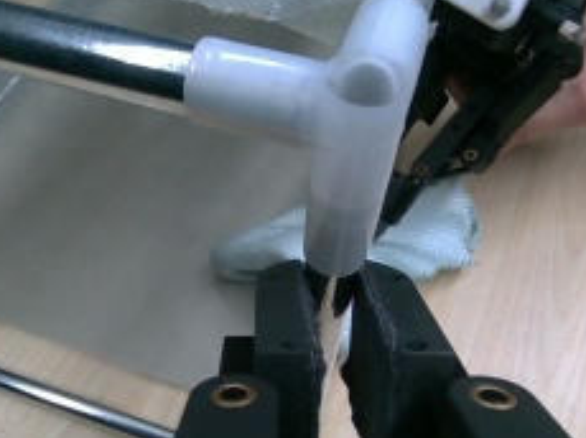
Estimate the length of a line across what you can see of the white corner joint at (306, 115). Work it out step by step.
Real size ≈ 3.1 cm
Opposite edges: (187, 82), (398, 141)
Apparent size = √((398 − 187)² + (141 − 82)²) = 219 px
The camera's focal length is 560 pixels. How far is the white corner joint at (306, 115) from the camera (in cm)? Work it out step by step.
Distance = focal length × real size ÷ apparent size = 560 × 3.1 ÷ 219 = 7.9 cm
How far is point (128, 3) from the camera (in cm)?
41.0
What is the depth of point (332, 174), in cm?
8.3
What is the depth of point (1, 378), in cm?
25.6
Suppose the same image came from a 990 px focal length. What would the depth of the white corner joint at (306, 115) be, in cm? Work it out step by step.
Distance = focal length × real size ÷ apparent size = 990 × 3.1 ÷ 219 = 14.0 cm
